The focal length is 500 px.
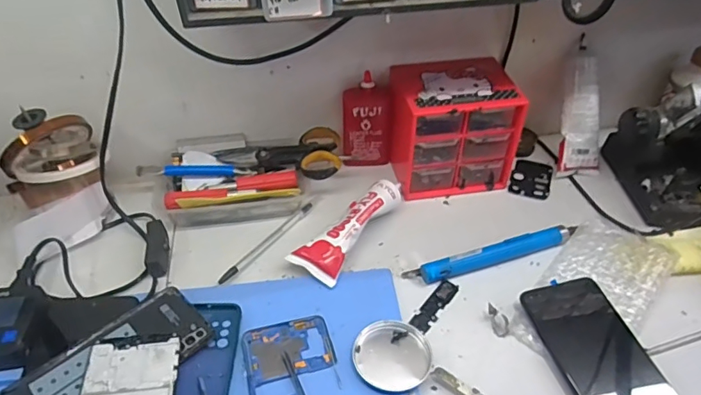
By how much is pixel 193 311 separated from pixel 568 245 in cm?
37.0

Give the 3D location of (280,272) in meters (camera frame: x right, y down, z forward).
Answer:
(-0.070, 0.076, 0.499)

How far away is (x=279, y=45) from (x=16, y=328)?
0.348m

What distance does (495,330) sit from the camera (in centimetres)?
44.6

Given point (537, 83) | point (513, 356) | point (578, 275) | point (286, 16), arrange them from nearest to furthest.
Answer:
point (286, 16) < point (513, 356) < point (578, 275) < point (537, 83)

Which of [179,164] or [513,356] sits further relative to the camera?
[179,164]

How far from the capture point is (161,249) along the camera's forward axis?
1.609 feet

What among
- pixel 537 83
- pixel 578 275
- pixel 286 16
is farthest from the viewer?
pixel 537 83

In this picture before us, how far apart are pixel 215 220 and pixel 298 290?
14.0cm

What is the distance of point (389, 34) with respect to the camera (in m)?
0.563

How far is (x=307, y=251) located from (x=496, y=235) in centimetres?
20.1

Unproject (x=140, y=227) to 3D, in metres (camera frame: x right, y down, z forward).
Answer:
(-0.221, 0.031, 0.521)

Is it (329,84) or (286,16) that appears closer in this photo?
(286,16)

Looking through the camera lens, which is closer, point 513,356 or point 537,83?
point 513,356

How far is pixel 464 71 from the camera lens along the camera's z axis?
552 millimetres

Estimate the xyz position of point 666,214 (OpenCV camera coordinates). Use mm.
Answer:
(336, 18, 528)

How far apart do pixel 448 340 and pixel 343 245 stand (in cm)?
13.1

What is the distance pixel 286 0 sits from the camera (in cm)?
35.8

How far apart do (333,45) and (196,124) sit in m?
0.182

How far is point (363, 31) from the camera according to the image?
1.802 ft

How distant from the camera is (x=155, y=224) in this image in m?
0.517

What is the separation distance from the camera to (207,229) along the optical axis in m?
0.532

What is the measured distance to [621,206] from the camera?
56.7 centimetres
